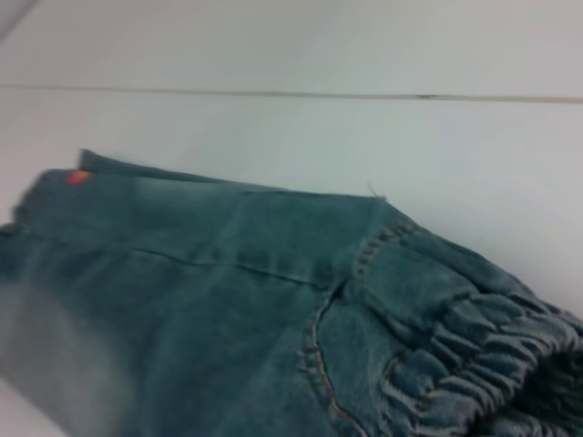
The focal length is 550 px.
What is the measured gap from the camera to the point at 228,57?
55.4 cm

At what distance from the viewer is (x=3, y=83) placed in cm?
77.4

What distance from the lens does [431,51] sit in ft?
1.36

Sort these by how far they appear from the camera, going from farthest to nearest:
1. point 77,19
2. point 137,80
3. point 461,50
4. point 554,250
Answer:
point 77,19 → point 137,80 → point 461,50 → point 554,250

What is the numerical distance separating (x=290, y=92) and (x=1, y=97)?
0.48 metres

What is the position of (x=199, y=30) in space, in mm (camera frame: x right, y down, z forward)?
(-109, -211, 616)

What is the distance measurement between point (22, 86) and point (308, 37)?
0.44 m

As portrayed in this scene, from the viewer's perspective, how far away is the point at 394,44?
43.9 centimetres

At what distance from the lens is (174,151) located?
1.652 ft

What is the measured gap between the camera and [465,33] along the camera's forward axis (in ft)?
1.35

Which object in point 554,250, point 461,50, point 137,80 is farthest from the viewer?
point 137,80

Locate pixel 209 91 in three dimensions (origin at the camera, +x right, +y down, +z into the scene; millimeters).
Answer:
(-85, -124, 535)

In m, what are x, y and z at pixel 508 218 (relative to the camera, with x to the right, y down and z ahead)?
(0.118, -0.001, 0.310)

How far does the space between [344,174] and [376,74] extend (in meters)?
0.10

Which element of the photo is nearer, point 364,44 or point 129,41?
point 364,44

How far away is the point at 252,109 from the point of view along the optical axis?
485mm

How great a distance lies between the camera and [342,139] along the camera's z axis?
0.41 m

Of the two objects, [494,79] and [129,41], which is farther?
[129,41]

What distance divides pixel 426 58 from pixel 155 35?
37.3 centimetres

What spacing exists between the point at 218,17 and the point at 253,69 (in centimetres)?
13.5

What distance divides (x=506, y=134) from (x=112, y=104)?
16.87 inches

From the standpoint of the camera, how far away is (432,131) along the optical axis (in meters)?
0.37
